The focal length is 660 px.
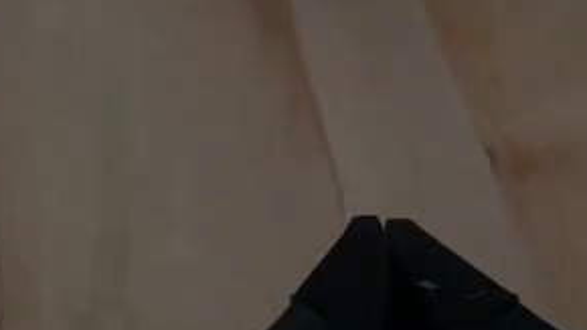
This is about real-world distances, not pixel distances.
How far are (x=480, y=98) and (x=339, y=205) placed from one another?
59 mm

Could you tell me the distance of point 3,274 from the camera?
0.667 feet

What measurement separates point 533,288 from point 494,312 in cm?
11.9

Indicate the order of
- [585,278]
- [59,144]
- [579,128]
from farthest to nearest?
[59,144], [579,128], [585,278]

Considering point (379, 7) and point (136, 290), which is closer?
point (136, 290)

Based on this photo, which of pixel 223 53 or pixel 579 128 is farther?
pixel 223 53

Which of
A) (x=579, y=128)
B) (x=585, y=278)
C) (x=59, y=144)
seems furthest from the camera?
(x=59, y=144)

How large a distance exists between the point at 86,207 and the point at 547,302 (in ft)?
0.462

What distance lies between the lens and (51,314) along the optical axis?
196 mm

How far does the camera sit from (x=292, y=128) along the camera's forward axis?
0.213m

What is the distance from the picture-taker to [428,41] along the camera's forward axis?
22.2 centimetres

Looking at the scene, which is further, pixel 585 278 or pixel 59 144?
pixel 59 144

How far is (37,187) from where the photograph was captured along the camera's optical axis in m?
0.216

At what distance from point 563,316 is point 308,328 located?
0.132 meters

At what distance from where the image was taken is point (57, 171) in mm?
217

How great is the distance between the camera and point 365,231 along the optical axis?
0.100m

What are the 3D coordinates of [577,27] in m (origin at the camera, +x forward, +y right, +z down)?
(0.217, 0.097, -0.047)

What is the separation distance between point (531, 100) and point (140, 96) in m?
0.130

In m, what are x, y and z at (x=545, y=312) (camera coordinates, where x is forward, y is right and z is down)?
(0.177, 0.069, 0.040)

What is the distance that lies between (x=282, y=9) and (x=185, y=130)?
0.058 meters

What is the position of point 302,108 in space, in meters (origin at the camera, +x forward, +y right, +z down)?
(0.217, 0.003, -0.019)

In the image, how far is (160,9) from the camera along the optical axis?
243 mm

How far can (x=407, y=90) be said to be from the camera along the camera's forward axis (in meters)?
0.215
